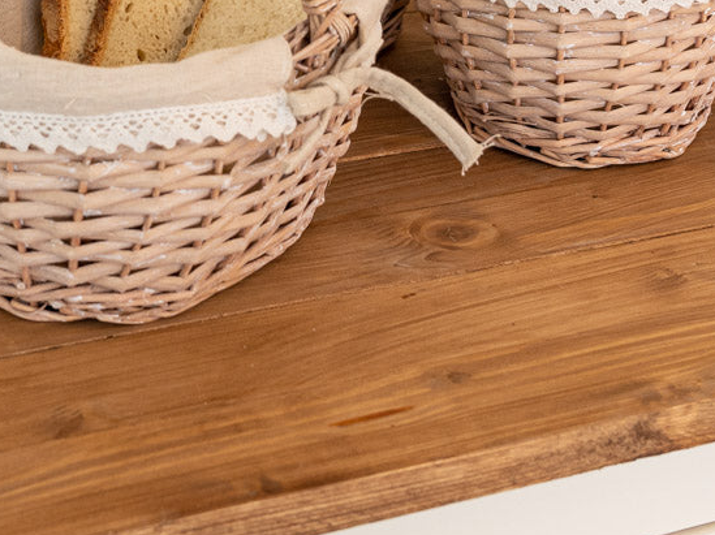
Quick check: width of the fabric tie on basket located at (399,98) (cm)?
1.4
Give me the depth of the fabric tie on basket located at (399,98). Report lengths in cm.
120.4
